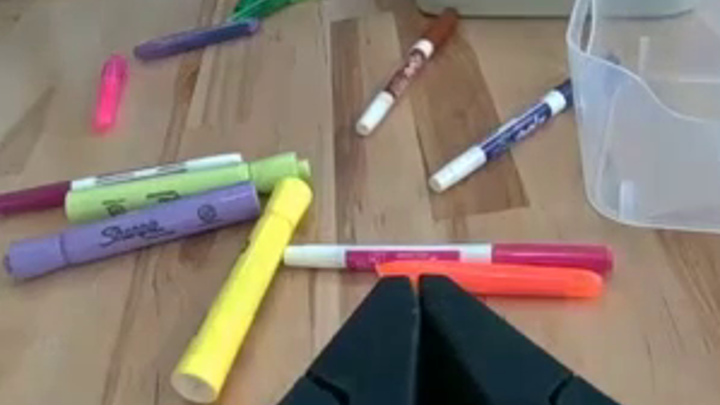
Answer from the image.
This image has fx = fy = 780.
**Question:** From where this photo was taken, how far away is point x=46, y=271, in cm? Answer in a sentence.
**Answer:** Measured from the camera, point x=46, y=271 is 36.0 cm away.

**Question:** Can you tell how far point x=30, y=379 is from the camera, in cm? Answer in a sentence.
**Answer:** The camera sees point x=30, y=379 at a depth of 31.4 cm.

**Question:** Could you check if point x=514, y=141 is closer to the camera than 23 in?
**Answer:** yes

